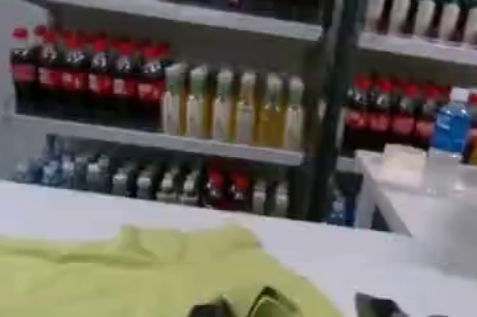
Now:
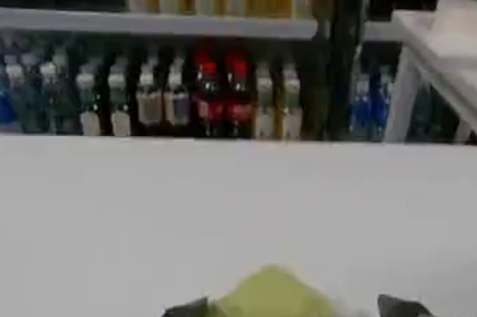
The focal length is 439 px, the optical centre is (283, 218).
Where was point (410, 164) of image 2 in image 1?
[314, 232]
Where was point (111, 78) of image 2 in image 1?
[140, 179]
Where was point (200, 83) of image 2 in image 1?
[208, 190]
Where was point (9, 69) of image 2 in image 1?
[65, 165]
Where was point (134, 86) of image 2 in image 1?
[156, 187]
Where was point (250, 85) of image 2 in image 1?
[248, 195]
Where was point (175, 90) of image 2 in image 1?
[188, 193]
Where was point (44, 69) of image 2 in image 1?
[90, 167]
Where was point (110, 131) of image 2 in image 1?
hidden
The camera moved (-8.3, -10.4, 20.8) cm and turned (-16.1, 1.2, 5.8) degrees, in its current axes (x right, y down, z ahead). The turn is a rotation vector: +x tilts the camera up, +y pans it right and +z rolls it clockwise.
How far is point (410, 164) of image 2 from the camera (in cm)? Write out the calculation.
Match in image 1: (314, 232)
Lens distortion: small
Without the rotation = (314, 232) rotated by (16.1, -1.2, -5.8) degrees = (300, 104)
Disparity in x = 300 − 410 = -110 px
Pixels from centre = 300 − 283 = 17 px
Depth = (focal length × move right − pixels from centre × move ahead) / disparity = (439 × (-8.3) − 17 × 20.8) / (-110) = (-3643.7 − 353.6) / (-110) = -3997.3 / (-110) = 36.3 cm
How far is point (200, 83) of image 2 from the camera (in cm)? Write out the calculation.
Match in image 1: (208, 190)
Lens distortion: small
Without the rotation = (208, 190) rotated by (16.1, -1.2, -5.8) degrees = (185, 69)
Disparity in x = 185 − 200 = -15 px
Pixels from centre = 185 − 283 = -98 px
Depth = (focal length × move right − pixels from centre × move ahead) / disparity = (439 × (-8.3) − (-98) × 20.8) / (-15) = (-3643.7 − (-2038.4)) / (-15) = -1605.3 / (-15) = 107.0 cm
